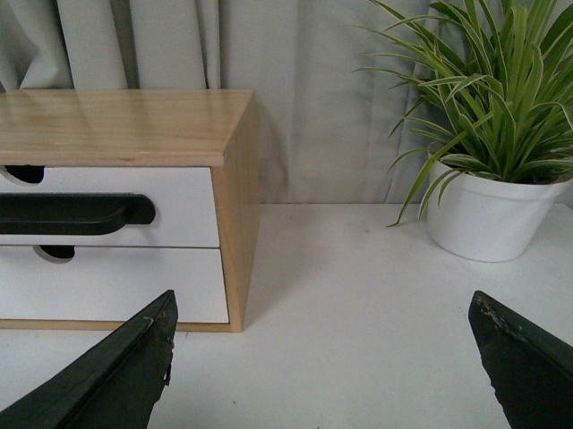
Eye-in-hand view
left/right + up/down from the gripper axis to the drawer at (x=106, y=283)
You'd move 19.1 cm left and 16.6 cm down.
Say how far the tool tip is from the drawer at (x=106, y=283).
Distance is 32.3 cm.
